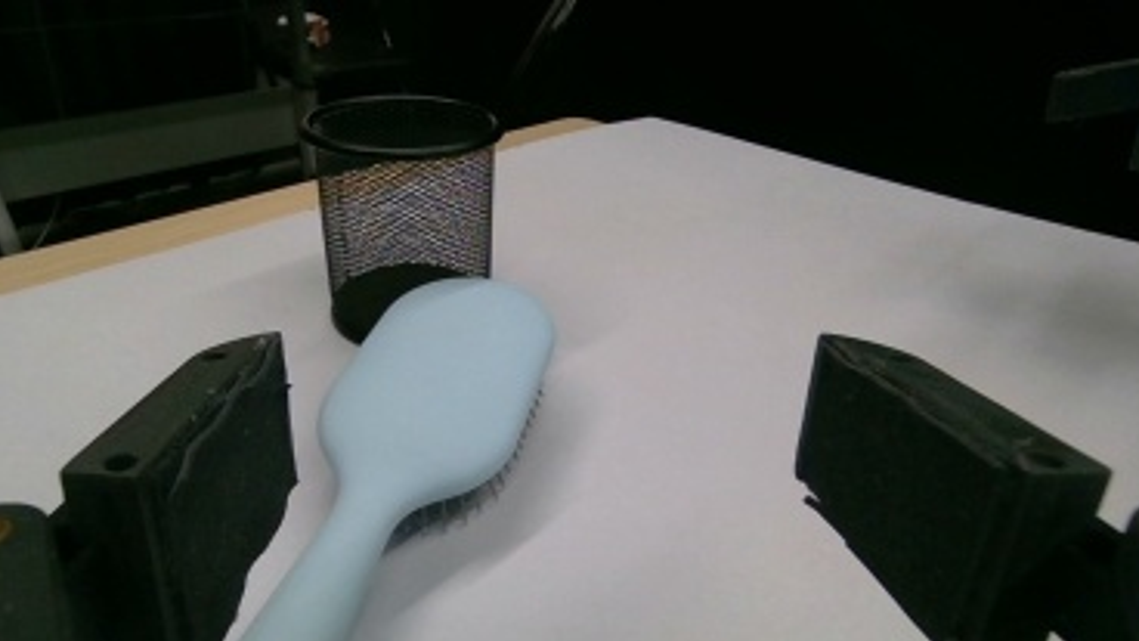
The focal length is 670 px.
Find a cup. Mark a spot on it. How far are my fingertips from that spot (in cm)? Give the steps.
Where the fingertips would meet: pixel (564, 383), depth ≈ 11.2 cm
Cup: pixel (400, 147), depth ≈ 28.5 cm
Ahead = object depth - fingertip depth = 28.5 - 11.2 = 17.3 cm
Right of the fingertips ≈ -5.4 cm
Down from the fingertips ≈ -9.8 cm
Total distance = √(ahead² + right² + down²) = √(17.3² + (-5.4)² + (-9.8)²) = 20.6 cm
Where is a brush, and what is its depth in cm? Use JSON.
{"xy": [434, 394], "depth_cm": 23.6}
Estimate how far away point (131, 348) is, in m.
0.321
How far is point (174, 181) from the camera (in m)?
2.061
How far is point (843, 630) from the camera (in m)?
0.211
